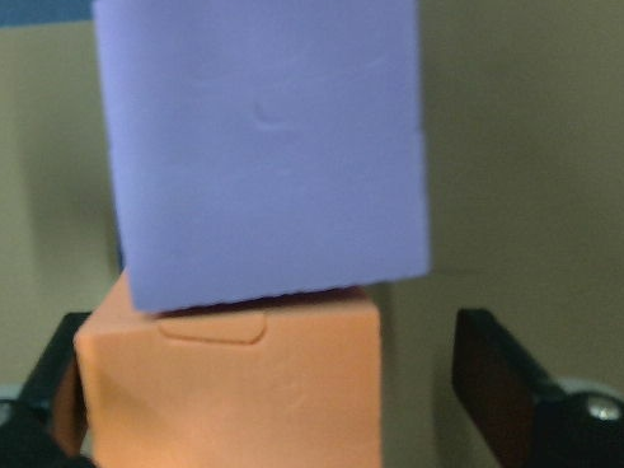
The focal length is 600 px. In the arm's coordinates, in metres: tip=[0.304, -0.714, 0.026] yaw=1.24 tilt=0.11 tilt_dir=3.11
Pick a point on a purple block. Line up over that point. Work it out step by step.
Purple block: at (261, 126)
Where the gripper would land: (275, 325)
Offset right in the image ~ -0.003 m
Offset up in the image ~ 0.054 m
Image right, in the arm's axes = (cos(yaw), sin(yaw)) = (cos(1.24), sin(1.24)) = (0.325, 0.946)
Image up, in the arm's axes = (-sin(yaw), cos(yaw)) = (-0.946, 0.325)
Move = offset right * image right + offset up * image up = -0.003 * (0.325, 0.946) + 0.054 * (-0.946, 0.325) = (-0.052, 0.015) m
New position = tip + move = (0.304, -0.714) + (-0.052, 0.015) = (0.252, -0.699) m
Distance to move = sqrt((-0.052)**2 + 0.015**2) = 0.054 m
Lined up already (within 0.02 m)? 0.054 >= 0.02, so no
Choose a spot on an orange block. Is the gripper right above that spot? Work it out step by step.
Orange block: at (235, 399)
Where the gripper would land: (275, 325)
Offset right in the image ~ -0.009 m
Offset up in the image ~ -0.001 m
Image right, in the arm's axes = (cos(yaw), sin(yaw)) = (cos(1.24), sin(1.24)) = (0.325, 0.946)
Image up, in the arm's axes = (-sin(yaw), cos(yaw)) = (-0.946, 0.325)
Move = offset right * image right + offset up * image up = -0.009 * (0.325, 0.946) + (-0.001) * (-0.946, 0.325) = (-0.002, -0.009) m
New position = tip + move = (0.304, -0.714) + (-0.002, -0.009) = (0.302, -0.723) m
Distance to move = sqrt((-0.002)**2 + (-0.009)**2) = 0.009 m
Lined up (within 0.02 m)? 0.009 < 0.02, so yes
